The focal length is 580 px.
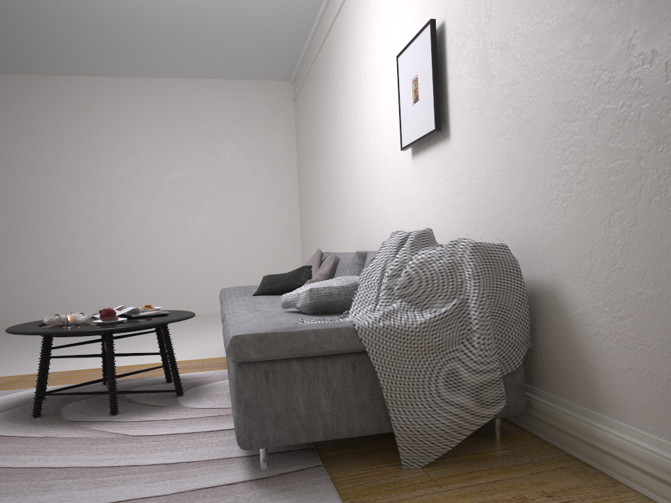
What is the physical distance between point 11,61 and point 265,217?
3.56m

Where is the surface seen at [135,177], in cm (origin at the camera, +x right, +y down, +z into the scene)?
(-297, -99, 771)

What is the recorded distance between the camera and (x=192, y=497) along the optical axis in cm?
180

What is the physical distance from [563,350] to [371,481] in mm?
816

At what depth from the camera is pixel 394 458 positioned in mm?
2079

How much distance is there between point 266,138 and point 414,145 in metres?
5.13

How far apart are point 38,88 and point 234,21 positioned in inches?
124

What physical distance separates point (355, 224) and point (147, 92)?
14.3 feet

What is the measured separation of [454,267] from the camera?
2144 millimetres

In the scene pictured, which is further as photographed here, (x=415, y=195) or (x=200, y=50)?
(x=200, y=50)

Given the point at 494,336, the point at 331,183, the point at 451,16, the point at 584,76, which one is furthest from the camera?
the point at 331,183

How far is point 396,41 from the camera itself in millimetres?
3715

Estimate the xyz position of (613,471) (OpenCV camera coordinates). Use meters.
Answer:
(0.80, 0.69, 1.81)

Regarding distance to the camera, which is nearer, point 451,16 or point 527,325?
point 527,325

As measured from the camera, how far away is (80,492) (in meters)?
1.88

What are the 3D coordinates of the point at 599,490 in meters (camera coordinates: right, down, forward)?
(0.72, 0.71, 1.74)

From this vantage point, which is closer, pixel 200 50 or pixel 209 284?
pixel 200 50

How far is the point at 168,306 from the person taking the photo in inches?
307

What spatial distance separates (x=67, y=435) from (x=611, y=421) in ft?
7.18

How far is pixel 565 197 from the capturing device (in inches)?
79.5

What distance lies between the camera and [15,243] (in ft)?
24.2

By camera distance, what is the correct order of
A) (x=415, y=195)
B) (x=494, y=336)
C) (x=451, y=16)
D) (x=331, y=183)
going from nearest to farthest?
(x=494, y=336) → (x=451, y=16) → (x=415, y=195) → (x=331, y=183)

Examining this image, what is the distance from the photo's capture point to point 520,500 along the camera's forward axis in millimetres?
1691
